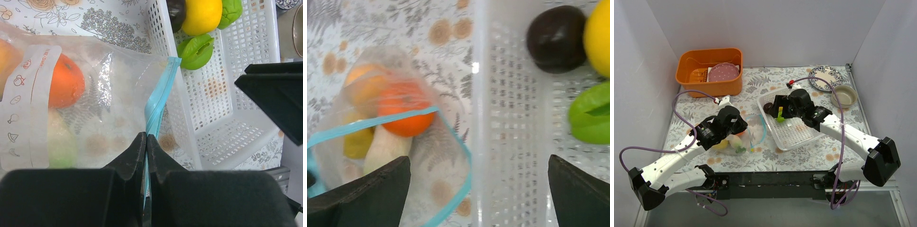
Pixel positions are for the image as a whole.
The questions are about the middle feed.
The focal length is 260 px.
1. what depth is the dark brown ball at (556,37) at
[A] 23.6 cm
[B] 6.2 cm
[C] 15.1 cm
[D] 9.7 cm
[A]
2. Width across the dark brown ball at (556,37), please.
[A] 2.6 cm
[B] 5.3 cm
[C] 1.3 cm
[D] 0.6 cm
[B]
